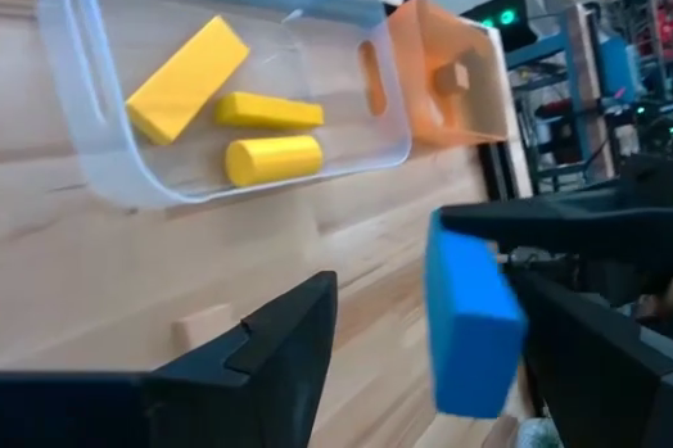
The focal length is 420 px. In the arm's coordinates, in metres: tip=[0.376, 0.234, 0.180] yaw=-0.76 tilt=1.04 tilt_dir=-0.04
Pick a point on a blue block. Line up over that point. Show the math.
Blue block: pixel (471, 325)
Going straight down, the gripper lands at: (135, 310)
Error right in the picture: about -0.023 m, after correcting for the viewing angle (in raw pixels, the point is right of the landing spot)
Error up in the picture: about -0.009 m
Picture right, in the arm's axes = (cos(yaw), sin(yaw)) = (cos(-0.76), sin(-0.76)) = (0.725, -0.689)
Picture up, in the arm's axes = (-sin(yaw), cos(yaw)) = (0.689, 0.725)
Move = error right * picture right + error up * picture up = -0.023 * (0.725, -0.689) + (-0.009) * (0.689, 0.725) = (-0.023, 0.009) m
Goal = tip + move = (0.376, 0.234) + (-0.023, 0.009) = (0.353, 0.243) m
Length of the move = sqrt((-0.023)^2 + 0.009^2) = 0.025 m
Lined up to begin with (within 0.02 m)? 0.025 >= 0.02, so no
